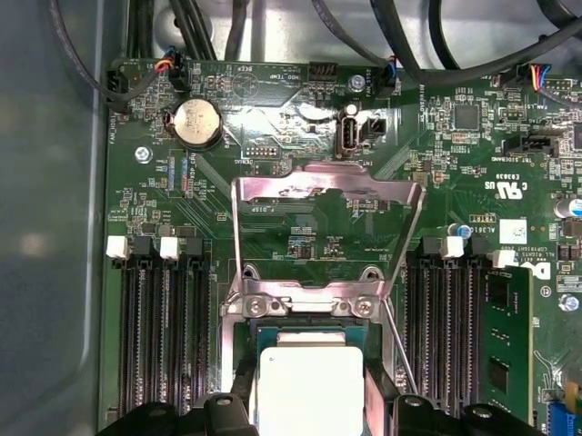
If I'm looking through this camera, how far away is pixel (252, 153)? (in metres)
0.161 m.
What's the camera depth reading for pixel (317, 372)? (in metres)
0.142 m.
Say the depth of the cpu located at (309, 385). (in metres)
0.142 m.
From the camera's point of view, which is nearer: the case wall located at (45, 227) or the green stick located at (505, 340)?
The case wall.
the depth at pixel (544, 119)? (in metres)
0.168 m.
